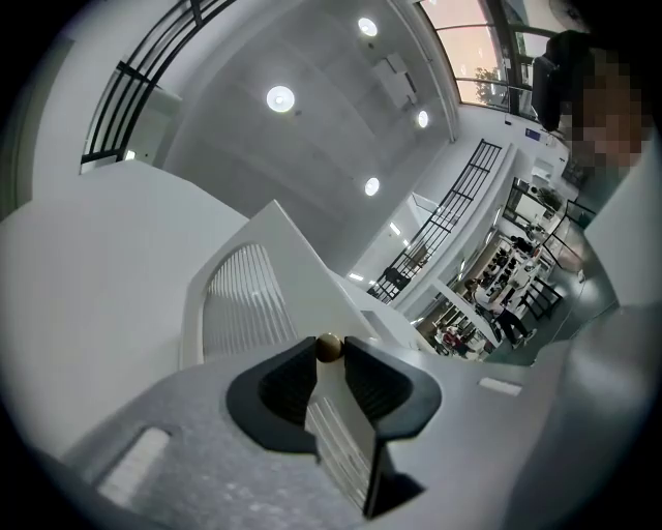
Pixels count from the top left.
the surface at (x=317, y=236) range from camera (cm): 560
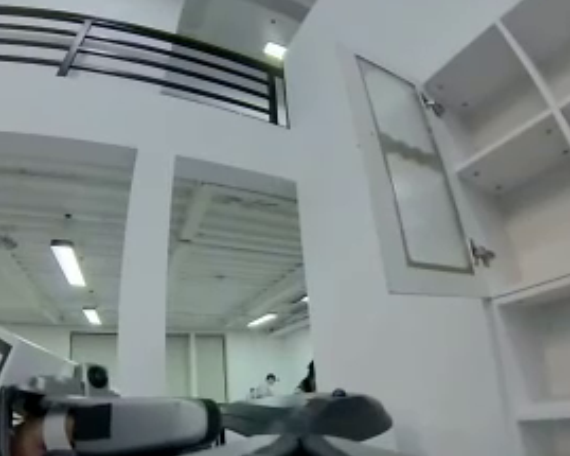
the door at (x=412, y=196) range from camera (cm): 61
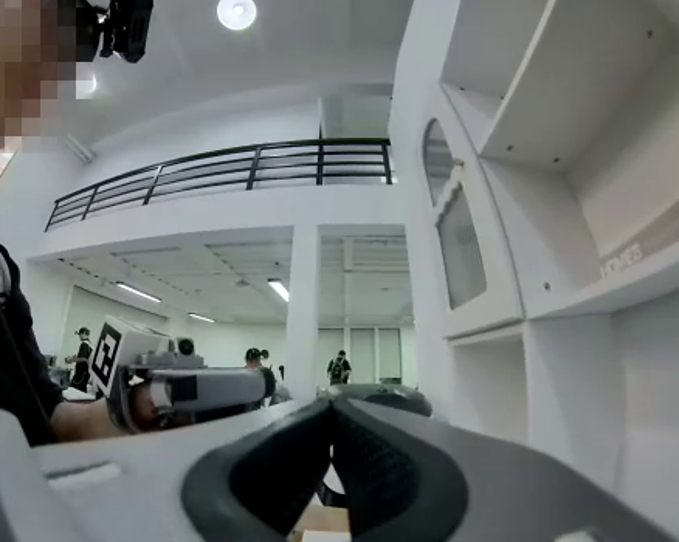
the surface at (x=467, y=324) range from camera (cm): 44
